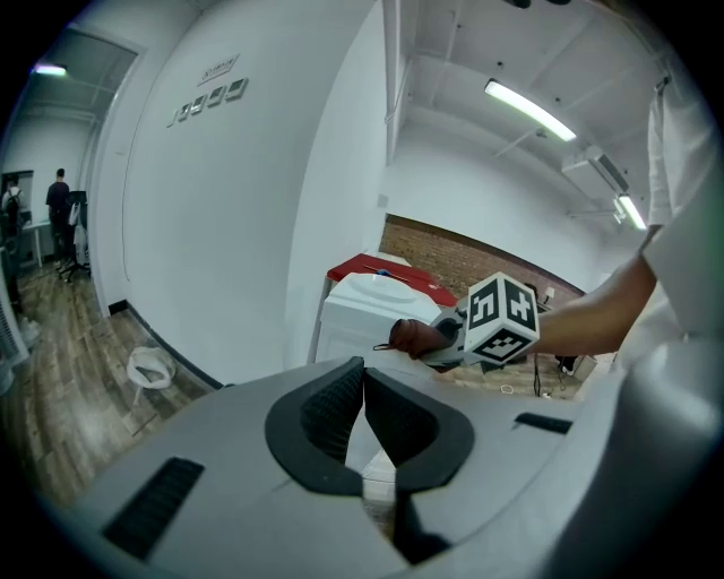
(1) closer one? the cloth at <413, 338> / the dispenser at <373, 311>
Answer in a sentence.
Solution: In the comparison between the cloth at <413, 338> and the dispenser at <373, 311>, the closer to the camera is the cloth.
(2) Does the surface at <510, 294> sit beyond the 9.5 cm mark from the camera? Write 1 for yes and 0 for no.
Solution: 1
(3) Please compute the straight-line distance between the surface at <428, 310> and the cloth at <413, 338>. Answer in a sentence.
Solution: The distance separating the surface at <428, 310> and the cloth at <413, 338> is roughly 16.0 cm.
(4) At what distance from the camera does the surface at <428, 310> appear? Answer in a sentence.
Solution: From the lens, the surface at <428, 310> is about 40.1 cm away.
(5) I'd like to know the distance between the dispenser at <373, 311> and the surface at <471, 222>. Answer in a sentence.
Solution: The dispenser at <373, 311> and the surface at <471, 222> sit about 293.3 cm from each other.
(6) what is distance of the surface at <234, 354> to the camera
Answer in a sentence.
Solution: Along the camera's viewing axis, the surface at <234, 354> is 60.1 cm out.
